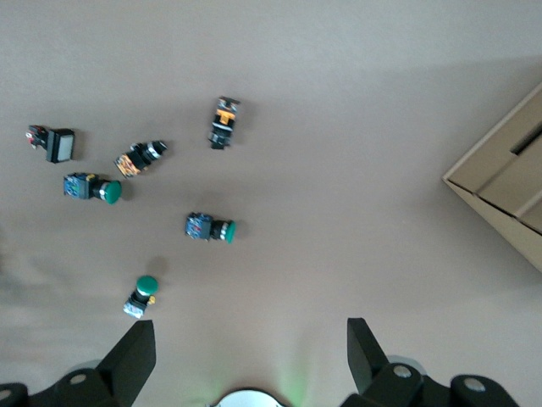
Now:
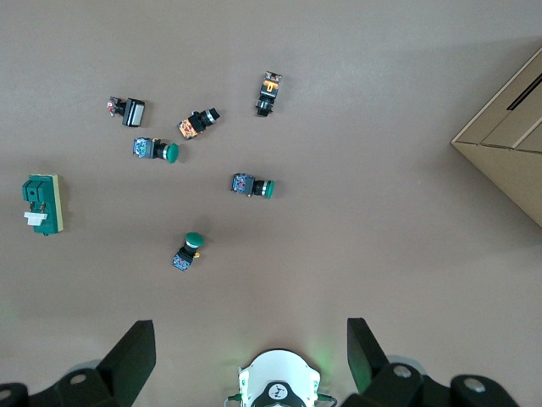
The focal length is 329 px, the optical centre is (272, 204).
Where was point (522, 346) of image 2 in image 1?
[505, 382]
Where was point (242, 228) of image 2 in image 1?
[202, 271]
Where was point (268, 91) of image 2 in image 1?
[223, 123]
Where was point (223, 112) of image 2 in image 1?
[171, 143]
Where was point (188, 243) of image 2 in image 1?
[139, 291]
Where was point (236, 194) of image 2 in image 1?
[191, 238]
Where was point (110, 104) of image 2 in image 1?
[29, 135]
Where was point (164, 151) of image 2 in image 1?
[101, 191]
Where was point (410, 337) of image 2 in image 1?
hidden
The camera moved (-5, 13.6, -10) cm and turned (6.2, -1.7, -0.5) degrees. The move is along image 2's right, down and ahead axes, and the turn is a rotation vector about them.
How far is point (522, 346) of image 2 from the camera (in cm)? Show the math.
In image 1: (505, 382)
Lens distortion: small
Without the rotation = (505, 382) rotated by (-6.2, 1.7, 0.5) degrees = (535, 438)
Disparity in y = 438 - 346 = 92 px
Pixels from centre = 438 - 204 = 234 px
Depth = (focal length * move down - pixels from centre * move ahead) / disparity = (329 * 13.6 - 234 * (-10)) / 92 = (4474.4 - (-2340)) / 92 = 6814.4 / 92 = 74.1 cm
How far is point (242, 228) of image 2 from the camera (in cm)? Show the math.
In image 1: (202, 271)
Lens distortion: small
Without the rotation = (202, 271) rotated by (-6.2, 1.7, 0.5) degrees = (210, 308)
Disparity in y = 308 - 228 = 80 px
Pixels from centre = 308 - 204 = 104 px
Depth = (focal length * move down - pixels from centre * move ahead) / disparity = (329 * 13.6 - 104 * (-10)) / 80 = (4474.4 - (-1040)) / 80 = 5514.4 / 80 = 68.9 cm
